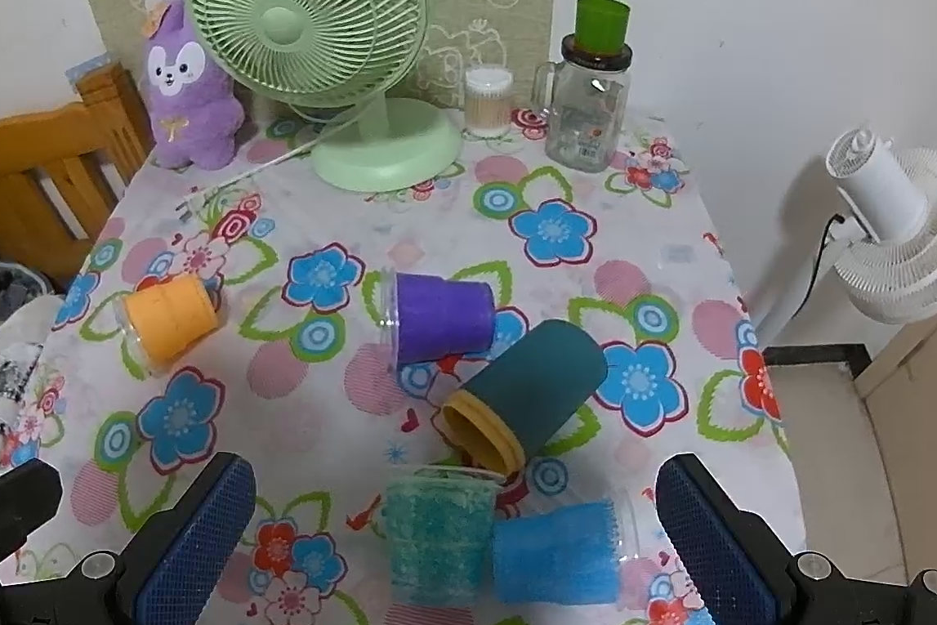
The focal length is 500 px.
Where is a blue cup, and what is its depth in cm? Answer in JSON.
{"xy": [561, 551], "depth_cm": 25.1}
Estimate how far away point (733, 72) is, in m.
0.551
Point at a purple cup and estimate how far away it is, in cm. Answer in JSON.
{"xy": [443, 314], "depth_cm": 35.4}
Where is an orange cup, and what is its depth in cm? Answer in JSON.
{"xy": [169, 319], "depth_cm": 36.8}
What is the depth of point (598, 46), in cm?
42.2
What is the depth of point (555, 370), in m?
0.332
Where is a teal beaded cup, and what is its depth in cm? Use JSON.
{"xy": [435, 535], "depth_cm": 25.9}
